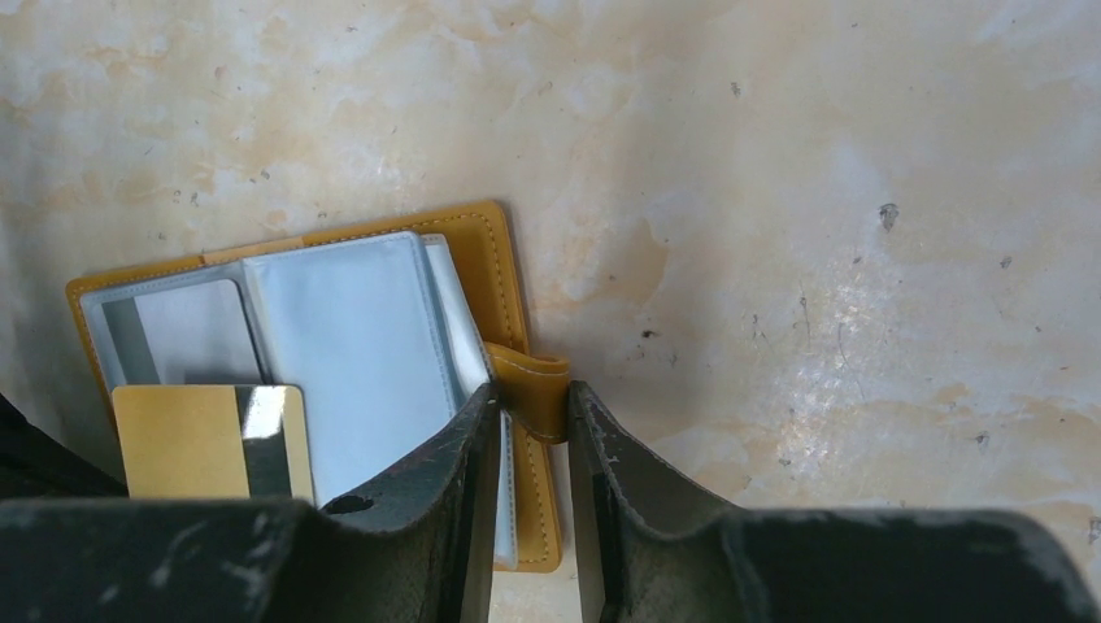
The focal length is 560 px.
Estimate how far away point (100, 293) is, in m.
0.17
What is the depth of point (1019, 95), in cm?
11.4
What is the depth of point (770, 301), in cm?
13.4
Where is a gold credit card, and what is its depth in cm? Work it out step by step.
Location: (212, 438)
Opposite edges: (121, 443), (307, 443)
Apparent size = 307 - 121 = 186 px
Real size ≈ 5.5 cm
Depth = focal length · real size / apparent size = 560 · 5.5 / 186 = 16.6 cm
